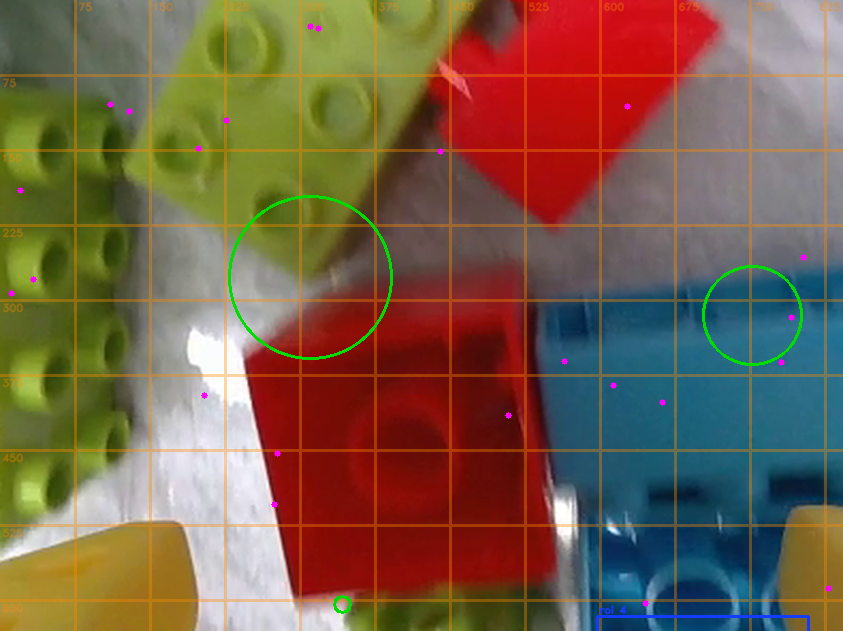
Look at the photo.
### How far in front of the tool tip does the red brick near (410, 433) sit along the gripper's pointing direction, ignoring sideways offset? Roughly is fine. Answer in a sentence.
Moving straight along its axis, the tool tip reaches the level of the red brick near (410, 433) after 1 cm.

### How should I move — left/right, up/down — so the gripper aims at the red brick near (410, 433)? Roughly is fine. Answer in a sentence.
For a straight-on approach to the red brick near (410, 433), shift the end effector 1 cm left and 1 cm up.

